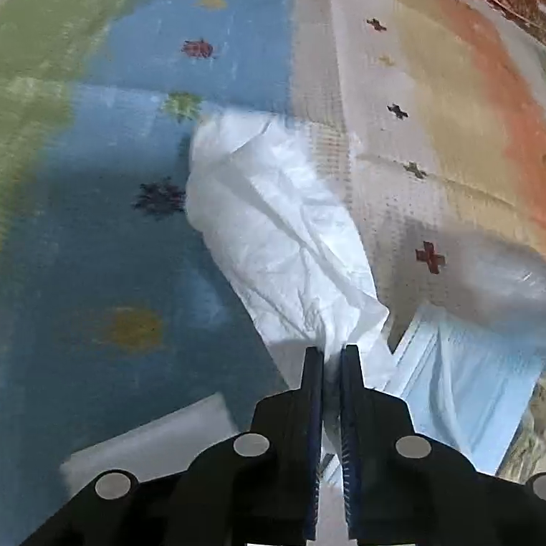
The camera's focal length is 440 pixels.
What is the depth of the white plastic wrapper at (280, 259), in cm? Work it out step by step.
True size ~ 5.1 cm
Opposite edges: (232, 287), (352, 220)
Size in pixels = sqrt((352 - 232)**2 + (287 - 220)**2) = 137 px
Depth = focal length * true size / size in pixels = 440 * 5.1 / 137 = 16.4 cm
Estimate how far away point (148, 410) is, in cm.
13.6
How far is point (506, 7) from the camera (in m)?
0.624
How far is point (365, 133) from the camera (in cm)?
26.1
